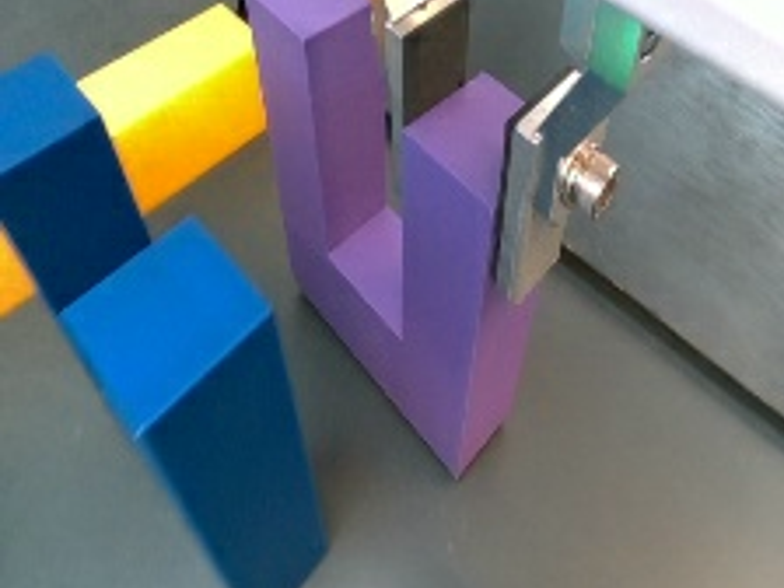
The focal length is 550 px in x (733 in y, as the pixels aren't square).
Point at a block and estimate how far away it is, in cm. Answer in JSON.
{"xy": [183, 348], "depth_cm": 10.5}
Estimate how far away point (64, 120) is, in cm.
13.5
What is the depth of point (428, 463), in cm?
20.8
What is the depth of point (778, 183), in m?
0.22
